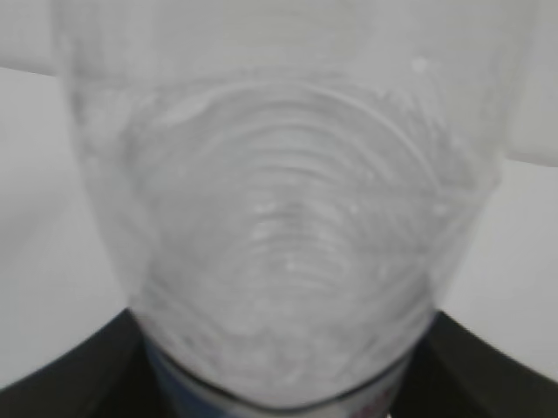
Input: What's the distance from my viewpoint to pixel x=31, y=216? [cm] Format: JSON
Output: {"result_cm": 38.3}
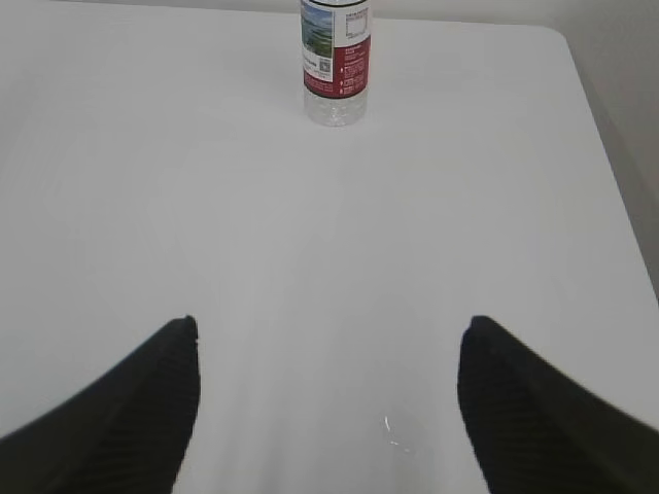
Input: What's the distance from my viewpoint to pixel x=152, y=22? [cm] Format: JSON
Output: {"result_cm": 59.9}
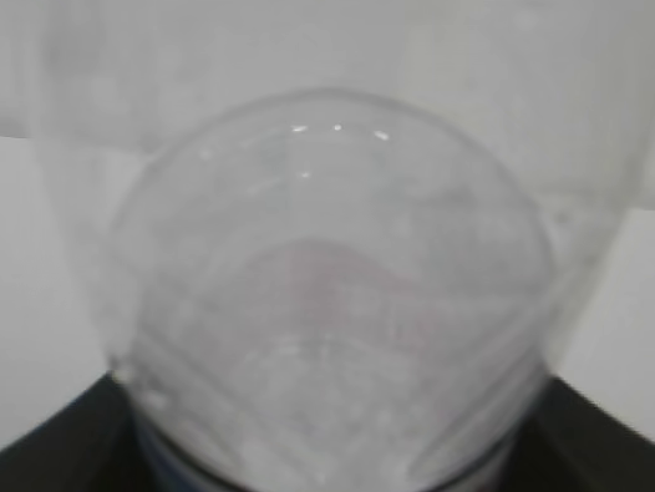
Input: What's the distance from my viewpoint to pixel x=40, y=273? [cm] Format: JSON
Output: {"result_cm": 33.5}
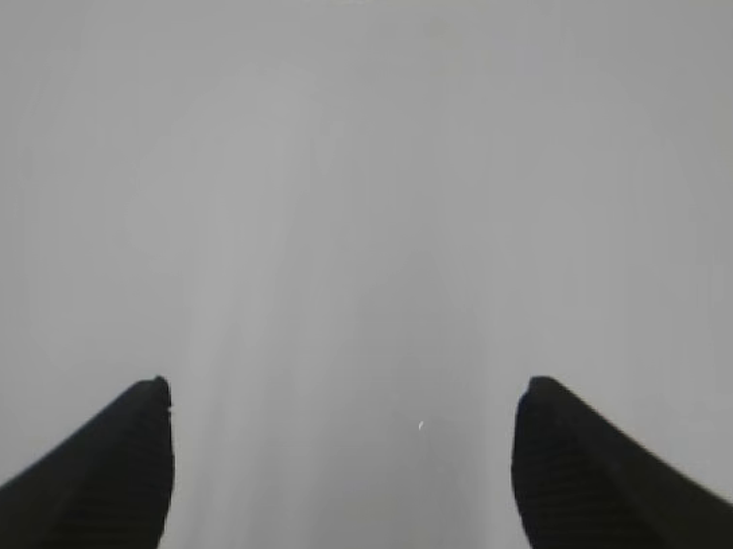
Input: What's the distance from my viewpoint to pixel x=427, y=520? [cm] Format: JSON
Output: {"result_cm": 30.4}
